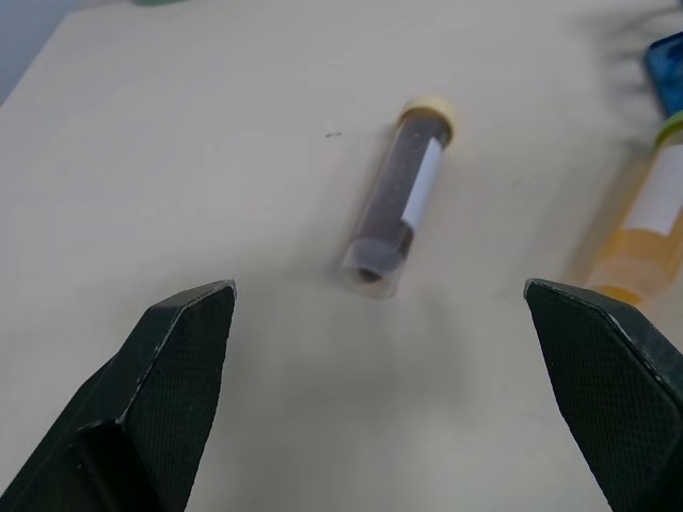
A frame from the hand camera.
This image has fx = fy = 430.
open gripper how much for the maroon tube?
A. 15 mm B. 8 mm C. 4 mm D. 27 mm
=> D
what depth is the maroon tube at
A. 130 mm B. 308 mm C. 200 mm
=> C
